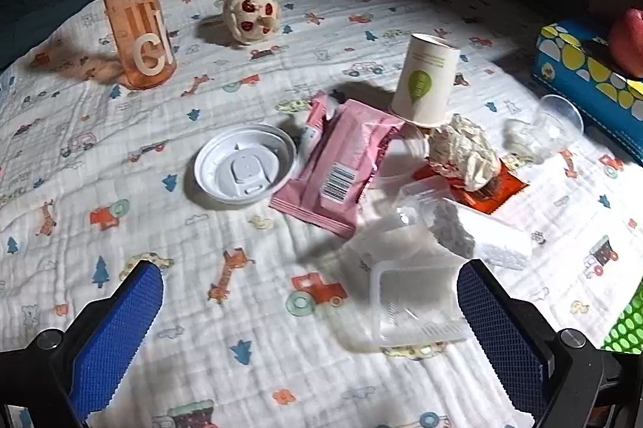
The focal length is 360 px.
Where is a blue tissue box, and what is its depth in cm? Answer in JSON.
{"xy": [584, 59], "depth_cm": 35.0}
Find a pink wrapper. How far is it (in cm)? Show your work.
Pixel: (325, 195)
Edges: (309, 222), (364, 104)
Size in pixels = √((364 − 309)² + (222 − 104)²) = 130 px
Physical size ≈ 12.0 cm
Depth = focal length × physical size / size in pixels = 360 × 12.0 / 130 = 33.2 cm
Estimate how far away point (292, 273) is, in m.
0.275
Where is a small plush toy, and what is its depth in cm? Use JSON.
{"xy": [249, 11], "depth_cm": 46.9}
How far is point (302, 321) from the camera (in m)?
0.248
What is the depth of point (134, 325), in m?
0.088
